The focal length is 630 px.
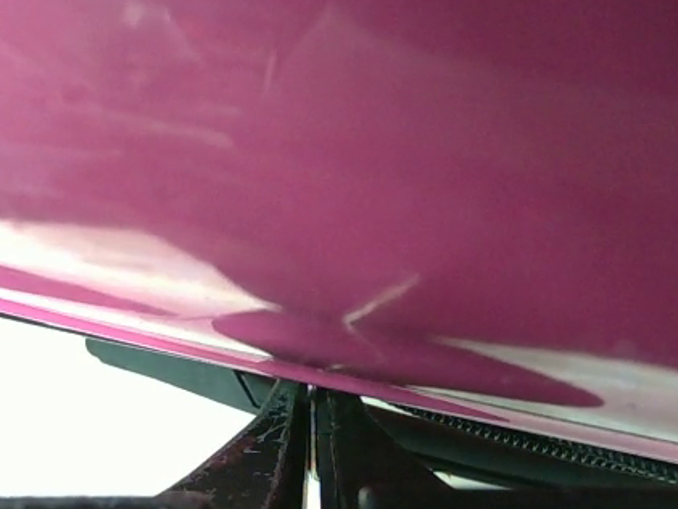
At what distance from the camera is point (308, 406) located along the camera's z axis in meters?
0.119

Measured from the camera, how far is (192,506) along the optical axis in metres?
0.033

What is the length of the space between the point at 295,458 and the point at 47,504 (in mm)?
60

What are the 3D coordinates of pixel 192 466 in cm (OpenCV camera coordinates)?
(-5.8, 8.4, 24.4)

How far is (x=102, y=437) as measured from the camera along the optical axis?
255 millimetres

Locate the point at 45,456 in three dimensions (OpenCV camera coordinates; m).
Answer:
(-0.124, 0.085, 0.259)

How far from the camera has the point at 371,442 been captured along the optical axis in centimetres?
9.7

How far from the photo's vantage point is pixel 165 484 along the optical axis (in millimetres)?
246

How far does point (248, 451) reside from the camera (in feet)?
0.303

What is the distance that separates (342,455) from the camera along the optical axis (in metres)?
0.091

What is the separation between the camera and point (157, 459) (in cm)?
24.8

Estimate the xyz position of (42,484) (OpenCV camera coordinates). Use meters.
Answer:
(-0.125, 0.096, 0.258)

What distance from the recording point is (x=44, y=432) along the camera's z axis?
10.28 inches
